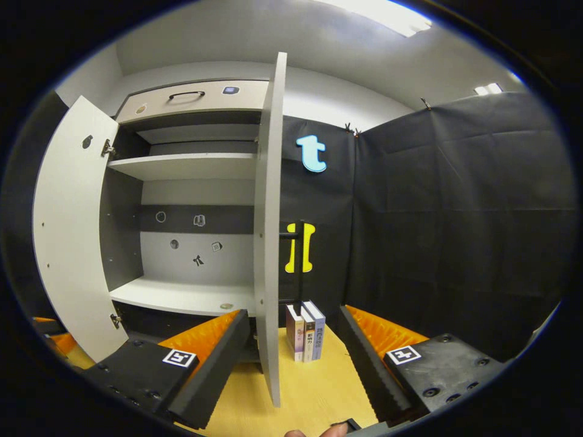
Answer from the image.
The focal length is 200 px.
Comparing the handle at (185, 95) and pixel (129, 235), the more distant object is pixel (129, 235).
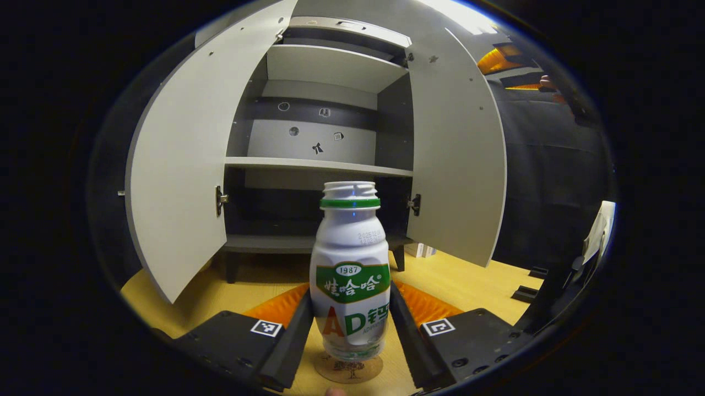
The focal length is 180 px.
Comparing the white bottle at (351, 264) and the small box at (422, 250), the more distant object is the small box.
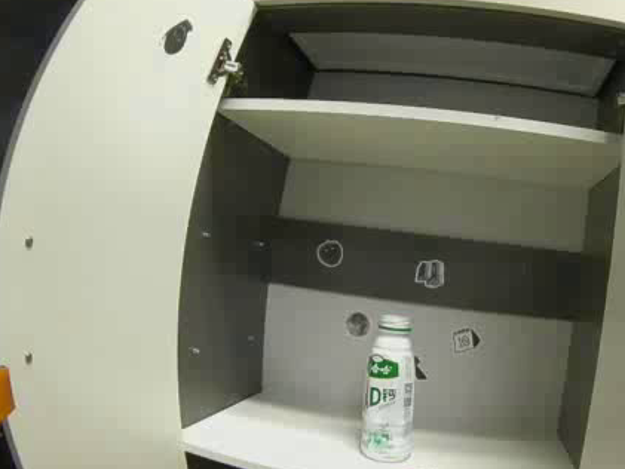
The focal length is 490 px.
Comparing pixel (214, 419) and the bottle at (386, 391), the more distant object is pixel (214, 419).
